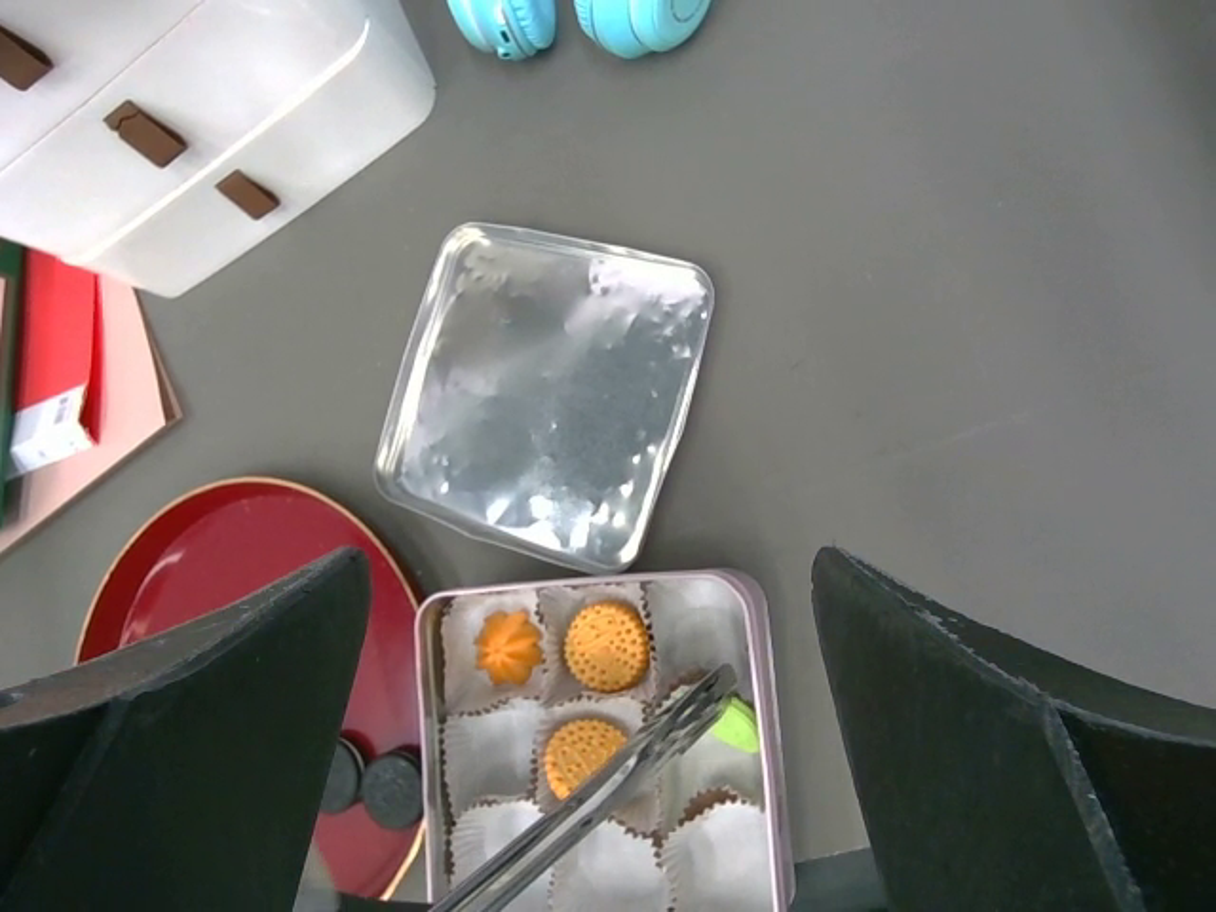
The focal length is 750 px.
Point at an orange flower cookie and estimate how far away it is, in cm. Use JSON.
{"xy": [508, 641], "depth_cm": 42.7}
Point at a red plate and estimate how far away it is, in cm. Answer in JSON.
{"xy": [238, 532], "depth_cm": 51.8}
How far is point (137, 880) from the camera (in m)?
0.075
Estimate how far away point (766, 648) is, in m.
0.381
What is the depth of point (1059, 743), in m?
0.070
